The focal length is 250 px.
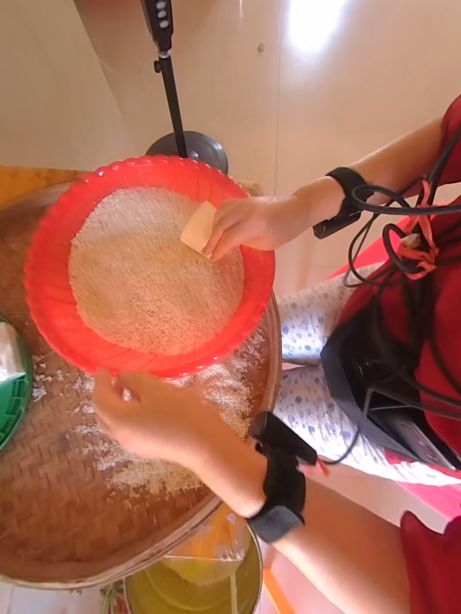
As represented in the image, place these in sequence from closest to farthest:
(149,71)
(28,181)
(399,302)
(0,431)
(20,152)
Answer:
(399,302), (0,431), (28,181), (149,71), (20,152)

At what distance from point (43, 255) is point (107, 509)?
0.414 meters

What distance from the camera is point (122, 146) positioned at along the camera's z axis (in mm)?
1396

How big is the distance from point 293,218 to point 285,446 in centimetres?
27.4

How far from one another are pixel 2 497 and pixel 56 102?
142.6 cm

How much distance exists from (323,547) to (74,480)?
1.302 feet

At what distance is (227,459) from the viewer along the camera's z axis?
21.1 cm

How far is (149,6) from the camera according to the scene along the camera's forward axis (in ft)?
2.182

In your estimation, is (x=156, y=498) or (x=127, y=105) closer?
(x=156, y=498)

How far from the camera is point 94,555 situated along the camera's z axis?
37.2cm

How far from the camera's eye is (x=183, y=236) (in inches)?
16.11

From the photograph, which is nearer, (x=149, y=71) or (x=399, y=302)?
(x=399, y=302)

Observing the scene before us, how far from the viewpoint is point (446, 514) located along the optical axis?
0.410 metres

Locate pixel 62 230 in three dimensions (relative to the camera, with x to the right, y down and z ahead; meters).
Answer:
(-0.272, -0.124, 0.400)

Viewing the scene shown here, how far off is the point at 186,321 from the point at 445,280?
0.330 m

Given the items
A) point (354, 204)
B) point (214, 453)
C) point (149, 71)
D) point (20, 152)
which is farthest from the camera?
point (20, 152)

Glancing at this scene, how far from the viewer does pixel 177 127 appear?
3.518 ft

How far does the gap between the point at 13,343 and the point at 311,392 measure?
0.509m

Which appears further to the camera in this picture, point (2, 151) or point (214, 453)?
point (2, 151)

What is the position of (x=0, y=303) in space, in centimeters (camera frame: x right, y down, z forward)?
(-43.7, -0.6, 46.9)

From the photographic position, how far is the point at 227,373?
0.436m

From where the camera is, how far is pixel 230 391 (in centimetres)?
43.1

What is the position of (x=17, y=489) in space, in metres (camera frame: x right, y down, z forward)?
(-0.337, 0.290, 0.392)
